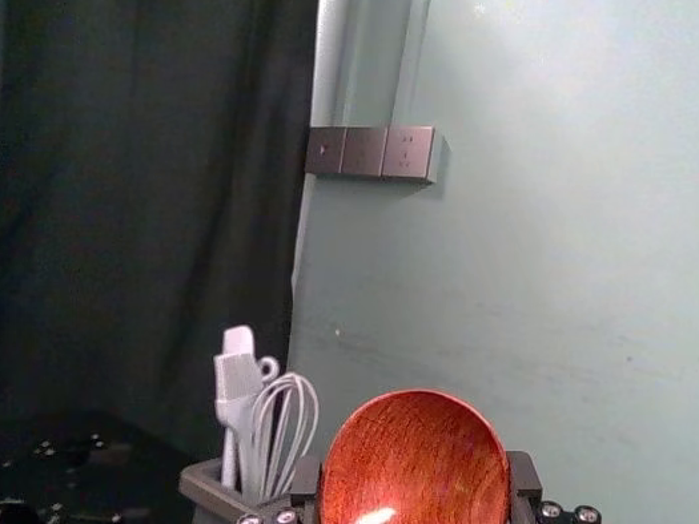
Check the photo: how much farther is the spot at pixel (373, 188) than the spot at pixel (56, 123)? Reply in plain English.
Depth difference is 20.7 cm.
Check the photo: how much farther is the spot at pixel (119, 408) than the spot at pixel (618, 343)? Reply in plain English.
Depth difference is 16.4 cm.
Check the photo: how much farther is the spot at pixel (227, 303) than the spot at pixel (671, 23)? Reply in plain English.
Depth difference is 25.9 cm.
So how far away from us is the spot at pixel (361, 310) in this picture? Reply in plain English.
Around 96.7 cm.
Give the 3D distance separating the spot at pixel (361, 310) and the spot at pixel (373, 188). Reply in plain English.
That's roughly 22.6 cm.
